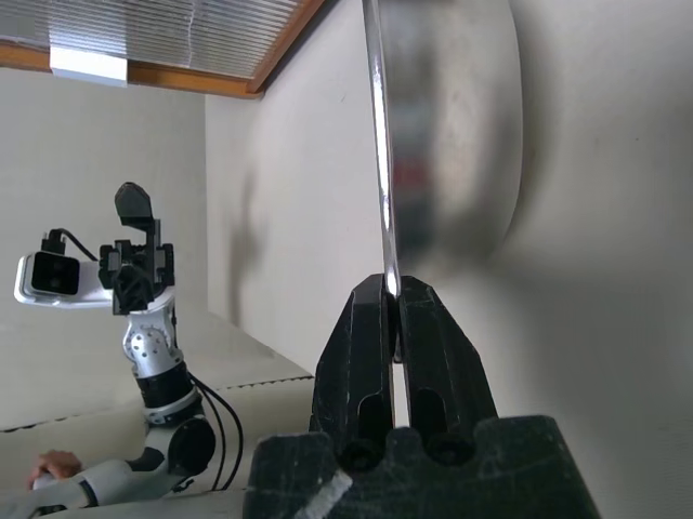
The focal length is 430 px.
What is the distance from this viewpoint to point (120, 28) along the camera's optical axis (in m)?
0.32

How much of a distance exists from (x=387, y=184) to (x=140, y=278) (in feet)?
1.29

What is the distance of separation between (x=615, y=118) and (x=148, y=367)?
47.9cm

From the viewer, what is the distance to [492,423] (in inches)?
2.32

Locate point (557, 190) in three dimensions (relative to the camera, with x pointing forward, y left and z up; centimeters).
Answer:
(13.2, -6.7, 2.2)

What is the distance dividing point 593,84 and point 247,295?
385 millimetres

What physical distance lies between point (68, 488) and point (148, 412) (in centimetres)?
9.7

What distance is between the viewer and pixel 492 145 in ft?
0.43

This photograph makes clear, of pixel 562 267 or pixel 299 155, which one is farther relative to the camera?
pixel 299 155

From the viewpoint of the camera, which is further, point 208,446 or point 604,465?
point 208,446

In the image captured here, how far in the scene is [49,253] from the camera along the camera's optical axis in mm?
425

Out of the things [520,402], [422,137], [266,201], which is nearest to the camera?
[422,137]

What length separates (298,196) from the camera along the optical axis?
1.136 ft

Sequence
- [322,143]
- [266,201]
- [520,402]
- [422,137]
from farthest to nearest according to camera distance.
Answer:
[266,201], [322,143], [520,402], [422,137]

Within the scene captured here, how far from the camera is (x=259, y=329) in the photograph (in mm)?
428

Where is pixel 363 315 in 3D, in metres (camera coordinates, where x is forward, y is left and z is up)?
(0.086, -0.004, -0.011)

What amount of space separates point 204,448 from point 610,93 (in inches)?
19.99

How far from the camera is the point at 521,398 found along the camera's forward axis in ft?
0.47

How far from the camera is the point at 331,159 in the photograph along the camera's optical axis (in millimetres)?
287

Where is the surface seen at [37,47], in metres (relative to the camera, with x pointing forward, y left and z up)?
(0.340, 0.247, 0.173)

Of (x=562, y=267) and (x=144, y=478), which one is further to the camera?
(x=144, y=478)

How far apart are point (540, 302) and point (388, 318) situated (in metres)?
0.07

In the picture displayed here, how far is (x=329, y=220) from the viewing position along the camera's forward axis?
0.957 ft
